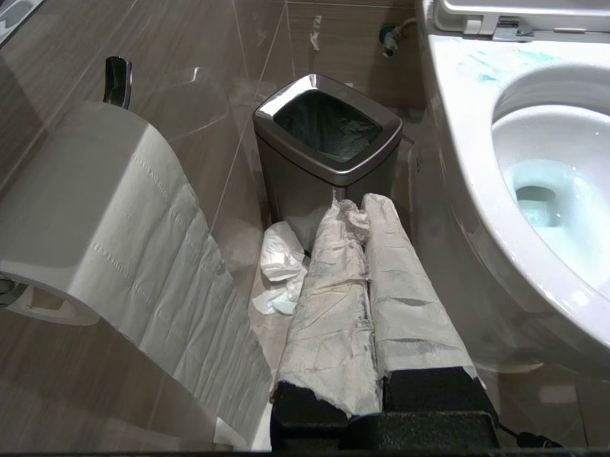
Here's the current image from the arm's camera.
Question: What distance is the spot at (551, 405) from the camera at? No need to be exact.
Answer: I'd estimate 27 inches.

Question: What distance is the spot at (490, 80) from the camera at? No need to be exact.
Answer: I'd estimate 21 inches.

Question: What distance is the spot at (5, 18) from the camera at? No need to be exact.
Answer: I'd estimate 8 inches.

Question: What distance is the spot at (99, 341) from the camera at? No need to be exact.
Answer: I'd estimate 14 inches.

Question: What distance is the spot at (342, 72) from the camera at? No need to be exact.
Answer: I'd estimate 43 inches.

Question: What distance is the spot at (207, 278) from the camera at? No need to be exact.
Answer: I'd estimate 12 inches.

